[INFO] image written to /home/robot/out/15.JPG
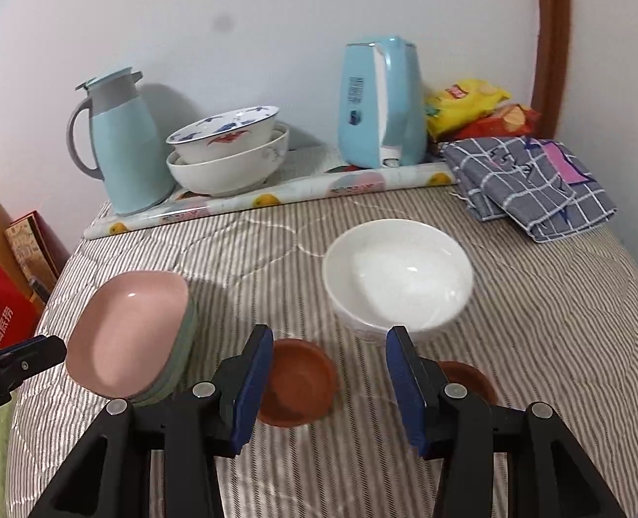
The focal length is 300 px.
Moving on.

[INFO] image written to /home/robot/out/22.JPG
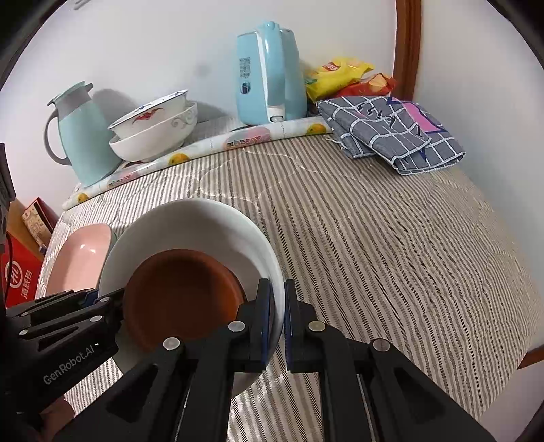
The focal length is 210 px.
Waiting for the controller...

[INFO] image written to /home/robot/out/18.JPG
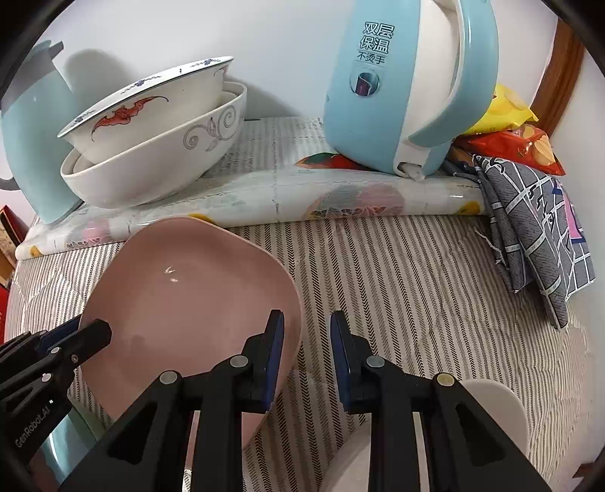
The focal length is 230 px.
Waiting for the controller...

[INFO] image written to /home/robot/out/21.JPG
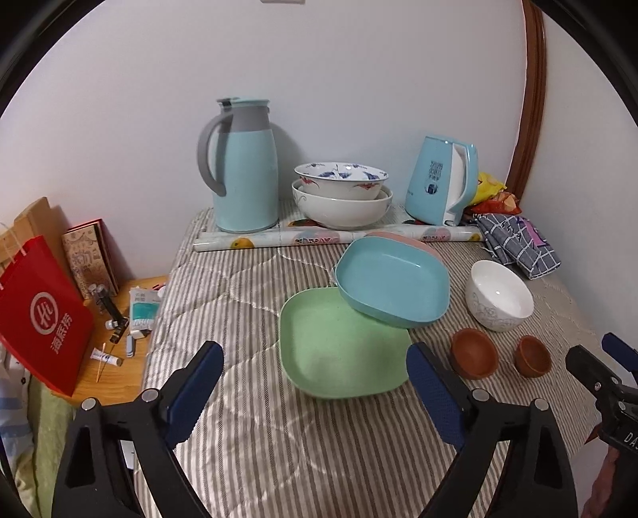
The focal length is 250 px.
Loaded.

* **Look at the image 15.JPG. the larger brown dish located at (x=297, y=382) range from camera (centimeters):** 22
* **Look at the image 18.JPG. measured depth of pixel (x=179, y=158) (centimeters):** 13
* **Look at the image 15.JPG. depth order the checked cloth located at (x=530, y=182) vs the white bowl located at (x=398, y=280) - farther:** checked cloth
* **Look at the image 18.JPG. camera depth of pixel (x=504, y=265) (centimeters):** 17
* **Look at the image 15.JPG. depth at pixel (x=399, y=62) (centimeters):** 30
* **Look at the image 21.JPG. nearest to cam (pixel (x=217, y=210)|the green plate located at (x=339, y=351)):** green plate located at (x=339, y=351)
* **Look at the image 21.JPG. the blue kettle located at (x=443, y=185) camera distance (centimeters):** 44
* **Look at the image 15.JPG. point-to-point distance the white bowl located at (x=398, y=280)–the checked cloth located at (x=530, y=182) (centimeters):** 27
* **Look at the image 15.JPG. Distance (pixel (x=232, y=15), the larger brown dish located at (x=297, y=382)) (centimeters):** 54
